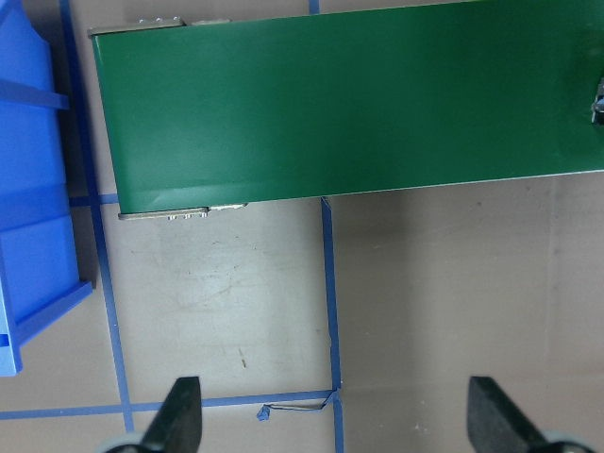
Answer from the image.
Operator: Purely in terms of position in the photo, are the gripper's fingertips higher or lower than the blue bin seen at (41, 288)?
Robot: lower
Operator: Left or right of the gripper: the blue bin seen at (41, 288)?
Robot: left
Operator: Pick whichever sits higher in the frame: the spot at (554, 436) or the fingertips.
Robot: the fingertips
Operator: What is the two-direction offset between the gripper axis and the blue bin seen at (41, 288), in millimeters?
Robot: left: 251; down: 23
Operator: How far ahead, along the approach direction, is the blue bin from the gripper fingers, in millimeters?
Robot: 229
